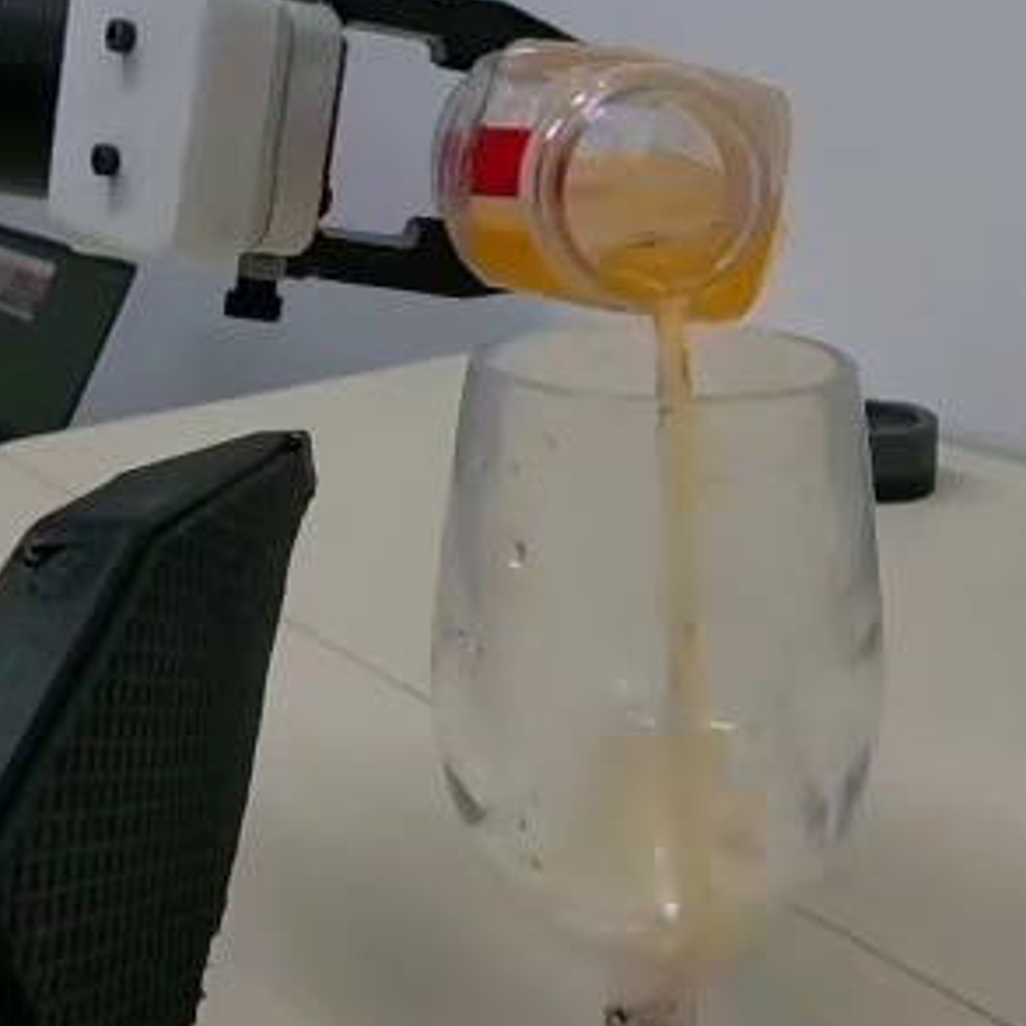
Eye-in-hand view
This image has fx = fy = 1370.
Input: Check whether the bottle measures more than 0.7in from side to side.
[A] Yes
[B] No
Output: [A]
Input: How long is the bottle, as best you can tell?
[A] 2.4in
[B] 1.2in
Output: [A]
